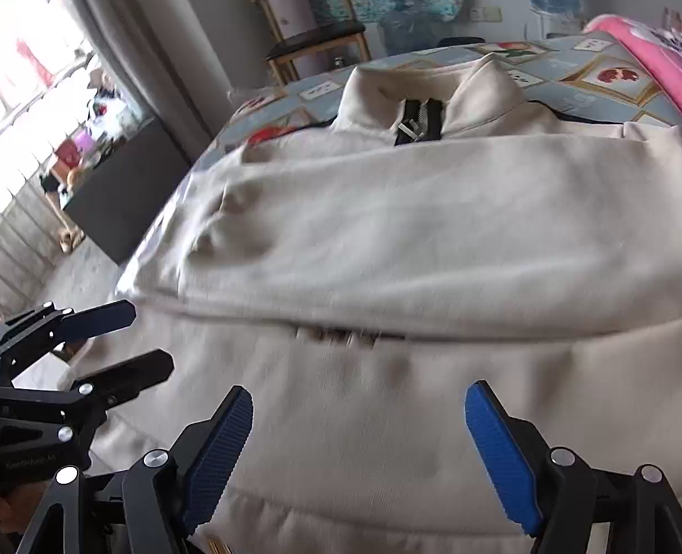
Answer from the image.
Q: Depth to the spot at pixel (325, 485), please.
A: 136 mm
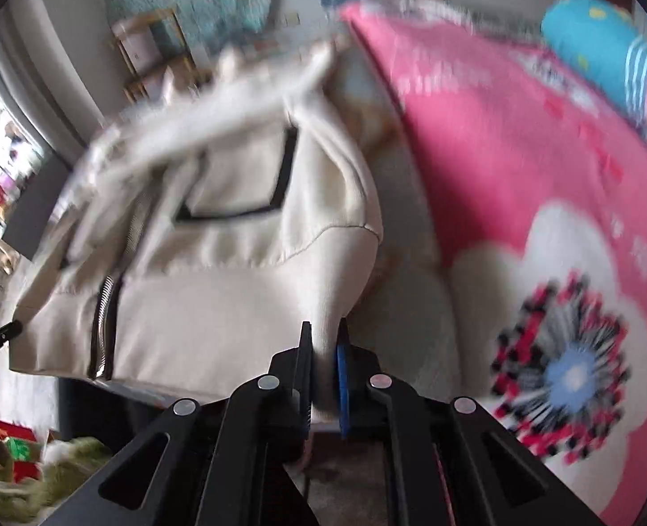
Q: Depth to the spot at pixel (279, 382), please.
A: 78 mm
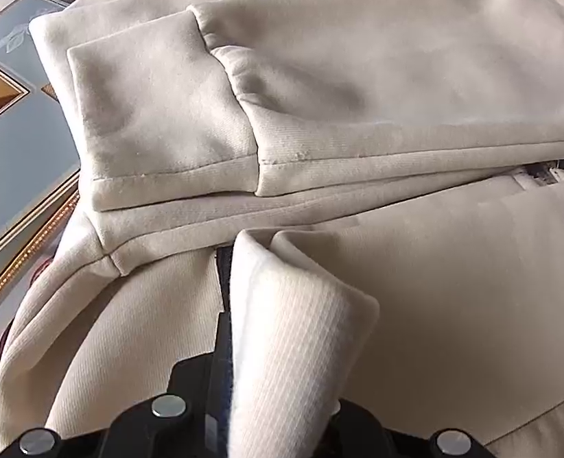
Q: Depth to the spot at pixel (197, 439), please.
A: 71 mm
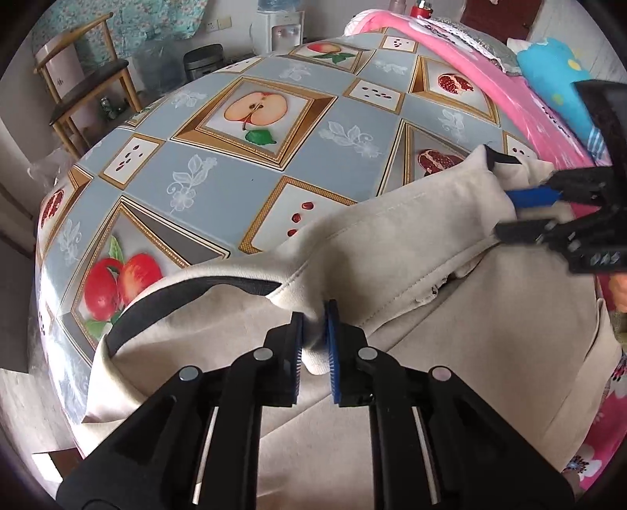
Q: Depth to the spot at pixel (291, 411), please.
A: 106 mm
